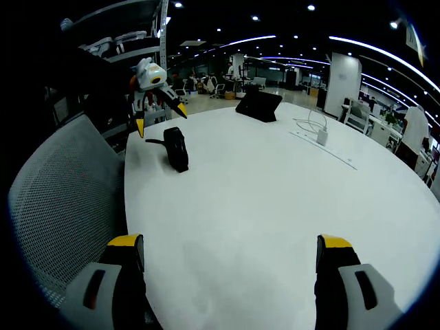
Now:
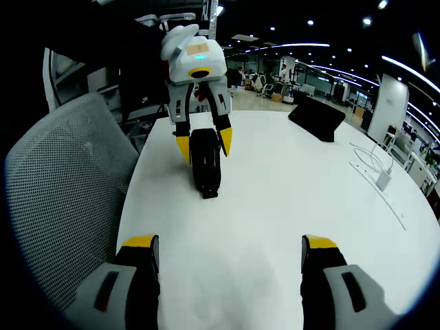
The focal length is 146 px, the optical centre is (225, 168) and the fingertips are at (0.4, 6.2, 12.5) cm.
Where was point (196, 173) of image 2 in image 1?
[171, 156]
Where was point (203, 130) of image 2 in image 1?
[170, 128]
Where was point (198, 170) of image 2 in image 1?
[172, 154]
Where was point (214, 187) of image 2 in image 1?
[185, 165]
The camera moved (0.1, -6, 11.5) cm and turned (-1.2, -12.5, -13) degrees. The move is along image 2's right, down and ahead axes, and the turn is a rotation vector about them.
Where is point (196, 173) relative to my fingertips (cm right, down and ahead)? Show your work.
Match in image 1: (171, 156)
Lens distortion: too large to triangulate
Estimated depth ~ 22.6 cm
Right of the camera ~ -4.7 cm
Down from the camera ~ 0.8 cm
Offset = (right, down, depth) - fingertips = (-4.7, 0.8, 22.6) - (0.4, 6.2, 12.5) = (-5.1, -5.4, 10.1) cm
Would the fingertips close on that exact spot? no
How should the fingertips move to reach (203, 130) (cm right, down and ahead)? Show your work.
Match in image 1: (170, 128)
Lens distortion: too large to triangulate
Estimated depth ~ 23.5 cm
Right of the camera ~ -3.8 cm
Down from the camera ~ -6.4 cm
Offset = (right, down, depth) - fingertips = (-3.8, -6.4, 23.5) - (0.4, 6.2, 12.5) = (-4.2, -12.6, 11.0) cm
Would the fingertips close on that exact spot? no
